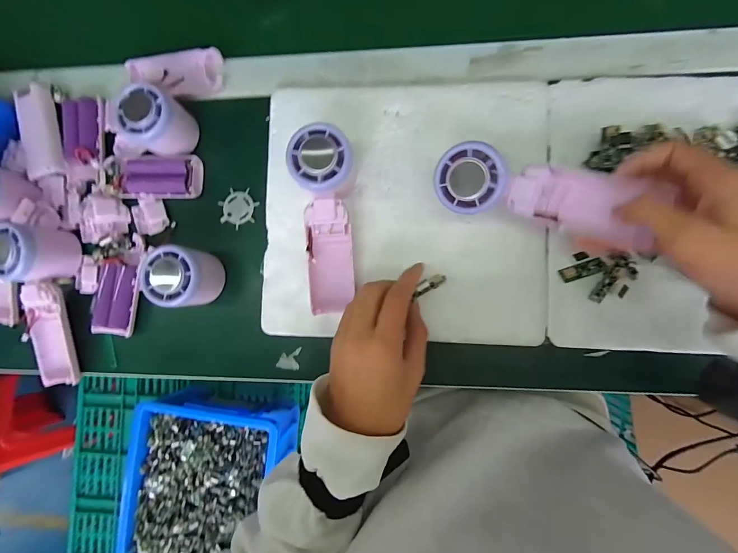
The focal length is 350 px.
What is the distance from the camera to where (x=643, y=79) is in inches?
12.62

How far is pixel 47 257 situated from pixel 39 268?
13mm

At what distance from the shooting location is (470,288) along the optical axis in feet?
1.087

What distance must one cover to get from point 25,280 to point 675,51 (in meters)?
0.648

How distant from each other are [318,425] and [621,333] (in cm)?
28.0

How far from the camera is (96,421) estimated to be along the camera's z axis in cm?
73.8

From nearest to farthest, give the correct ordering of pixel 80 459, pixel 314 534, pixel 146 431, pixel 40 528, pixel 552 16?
pixel 314 534
pixel 552 16
pixel 146 431
pixel 80 459
pixel 40 528

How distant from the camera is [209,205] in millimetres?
362

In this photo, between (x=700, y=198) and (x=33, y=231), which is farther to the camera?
(x=33, y=231)

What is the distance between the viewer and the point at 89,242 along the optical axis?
1.225 feet

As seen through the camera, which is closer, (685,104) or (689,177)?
(689,177)

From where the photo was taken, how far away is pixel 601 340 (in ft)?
1.047

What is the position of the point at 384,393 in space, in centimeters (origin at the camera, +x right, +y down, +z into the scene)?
(1.2, 8.9, 26.3)

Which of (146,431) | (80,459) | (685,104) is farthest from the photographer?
(80,459)

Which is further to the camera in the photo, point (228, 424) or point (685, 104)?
point (228, 424)

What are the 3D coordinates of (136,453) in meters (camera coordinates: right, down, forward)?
(-0.399, 0.303, 0.592)

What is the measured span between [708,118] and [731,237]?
0.179 m

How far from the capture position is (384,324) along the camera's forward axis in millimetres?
269

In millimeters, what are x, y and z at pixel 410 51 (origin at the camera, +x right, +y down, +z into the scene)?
(42, -227, 349)

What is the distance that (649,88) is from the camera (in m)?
0.318

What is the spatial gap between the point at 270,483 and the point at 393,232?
0.251 meters

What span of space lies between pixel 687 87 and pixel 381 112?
27.8 centimetres

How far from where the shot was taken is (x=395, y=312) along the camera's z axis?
0.901 feet
